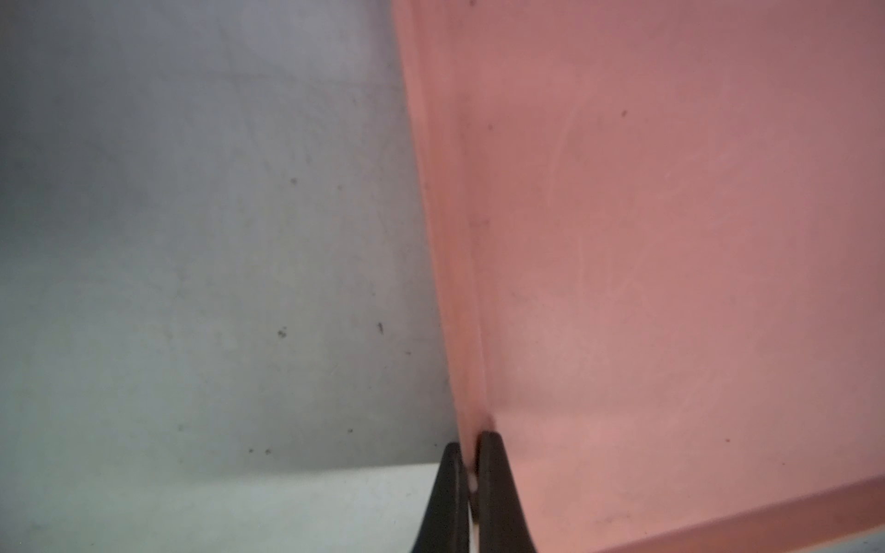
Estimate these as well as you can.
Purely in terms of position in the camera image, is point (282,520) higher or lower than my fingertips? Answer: lower
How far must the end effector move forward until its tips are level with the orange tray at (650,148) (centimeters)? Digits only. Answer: 1.4
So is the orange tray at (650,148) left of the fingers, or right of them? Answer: right
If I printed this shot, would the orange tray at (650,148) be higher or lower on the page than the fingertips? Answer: higher
